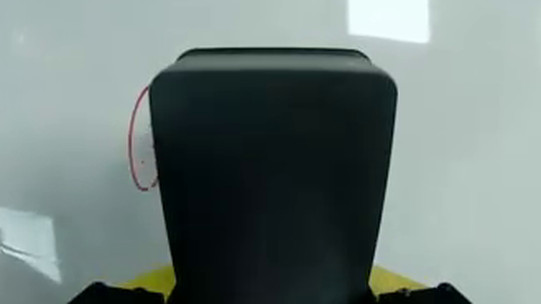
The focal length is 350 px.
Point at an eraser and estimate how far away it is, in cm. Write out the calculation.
Position in the image: (275, 219)
Edges: (165, 223), (379, 223)
Span in pixels = 379 - 165 = 214 px
Real span ~ 4.9 cm
Distance = focal length * real span / span in pixels = 350 * 4.9 / 214 = 8.0 cm
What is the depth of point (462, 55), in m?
0.16
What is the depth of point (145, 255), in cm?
15.8
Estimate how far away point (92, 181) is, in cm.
15.3
